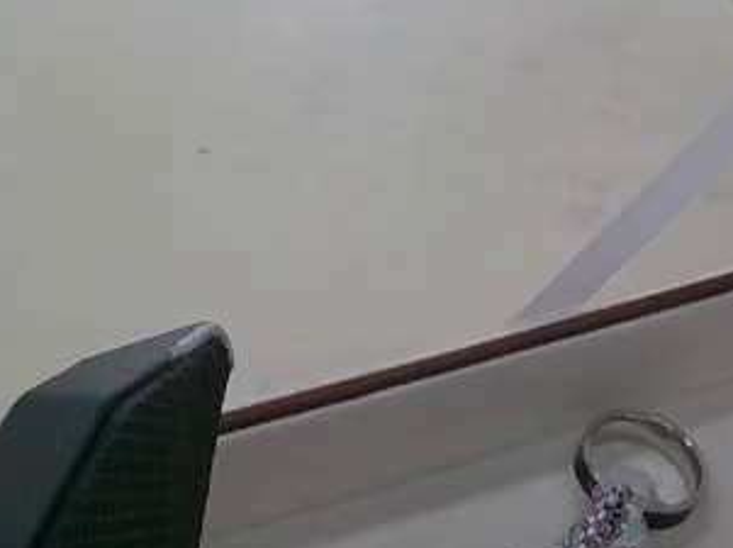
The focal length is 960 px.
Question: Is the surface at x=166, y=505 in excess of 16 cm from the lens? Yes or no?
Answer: No

